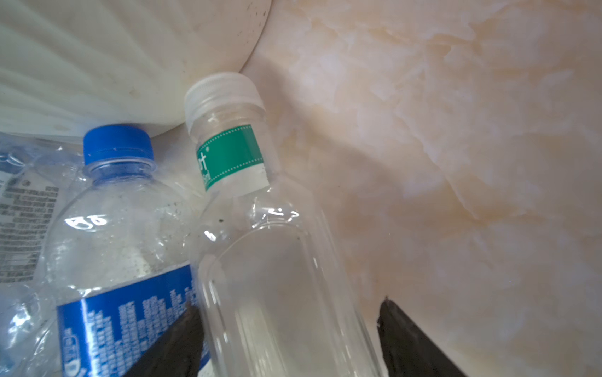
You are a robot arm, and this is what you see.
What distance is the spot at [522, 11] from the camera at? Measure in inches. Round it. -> Estimated at 6 inches.
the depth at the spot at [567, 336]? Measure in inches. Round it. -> Roughly 5 inches.
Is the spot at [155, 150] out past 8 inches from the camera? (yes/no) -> no
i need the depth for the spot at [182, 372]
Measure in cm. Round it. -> The camera is 8 centimeters from the spot at [182, 372].
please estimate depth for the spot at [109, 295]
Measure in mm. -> That's 88 millimeters.
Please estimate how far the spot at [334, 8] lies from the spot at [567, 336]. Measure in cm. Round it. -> It's about 21 centimeters.
